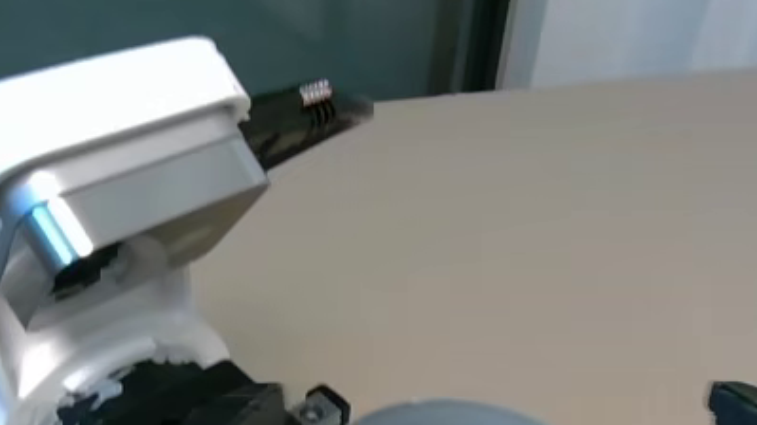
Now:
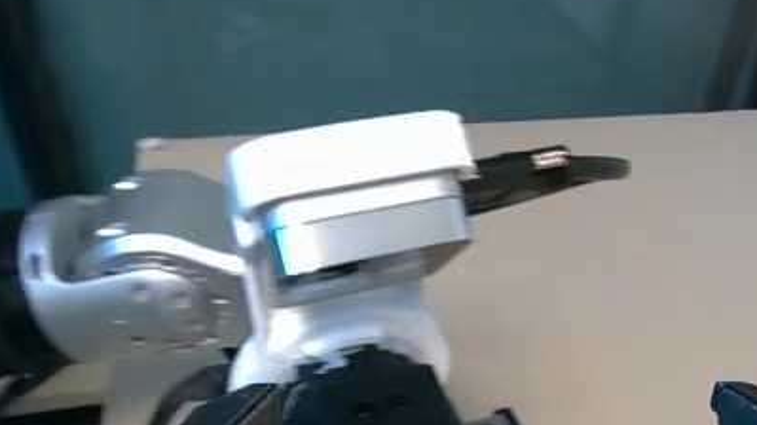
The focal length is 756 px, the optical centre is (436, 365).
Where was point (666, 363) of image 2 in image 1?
[450, 344]
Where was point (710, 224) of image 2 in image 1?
[461, 203]
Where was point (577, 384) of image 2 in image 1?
[366, 380]
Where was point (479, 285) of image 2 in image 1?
[239, 293]
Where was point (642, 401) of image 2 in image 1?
[434, 387]
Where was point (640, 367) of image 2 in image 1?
[425, 352]
